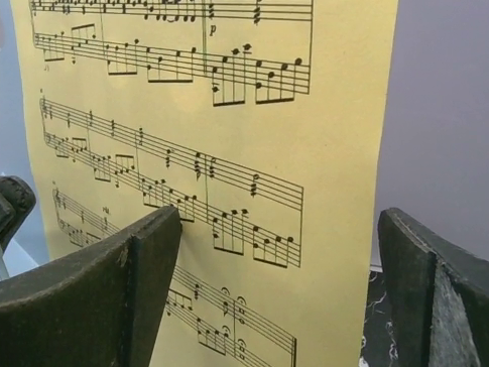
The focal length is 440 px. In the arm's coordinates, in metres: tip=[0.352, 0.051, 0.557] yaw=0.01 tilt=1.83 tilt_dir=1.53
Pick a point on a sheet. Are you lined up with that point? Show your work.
Sheet: at (206, 25)
Spot straight below the gripper: (277, 215)
Error right in the picture: about -0.010 m
Error up in the picture: about 0.015 m
Picture right, in the arm's axes = (cos(yaw), sin(yaw)) = (cos(0.01), sin(0.01)) = (1.000, 0.010)
Picture up, in the arm's axes = (-sin(yaw), cos(yaw)) = (-0.010, 1.000)
Move = error right * picture right + error up * picture up = -0.010 * (1.000, 0.010) + 0.015 * (-0.010, 1.000) = (-0.010, 0.015) m
New position = tip + move = (0.352, 0.051) + (-0.010, 0.015) = (0.342, 0.066) m
Distance to move = sqrt((-0.010)^2 + 0.015^2) = 0.018 m
Lined up (within 0.02 m)? 0.018 < 0.02, so yes
